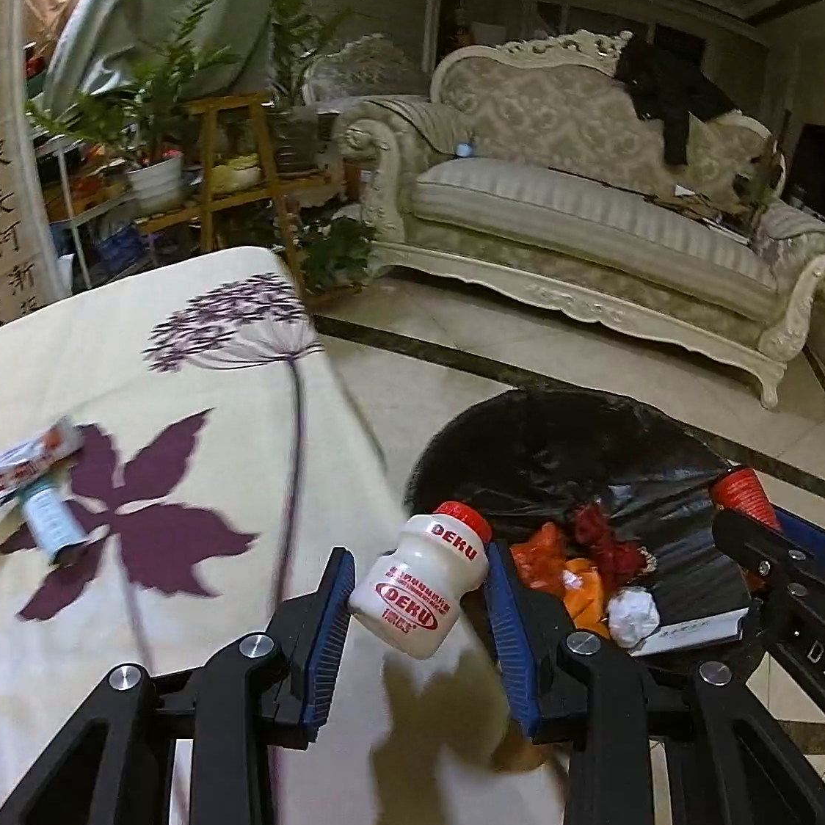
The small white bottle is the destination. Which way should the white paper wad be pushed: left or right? left
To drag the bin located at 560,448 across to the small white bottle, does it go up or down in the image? down
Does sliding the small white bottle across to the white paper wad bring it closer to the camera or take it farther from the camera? farther
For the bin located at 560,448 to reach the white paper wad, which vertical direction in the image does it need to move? down
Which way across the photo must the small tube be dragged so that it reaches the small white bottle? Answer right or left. right
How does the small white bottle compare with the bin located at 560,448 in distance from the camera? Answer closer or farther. closer
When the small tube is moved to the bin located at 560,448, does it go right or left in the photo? right
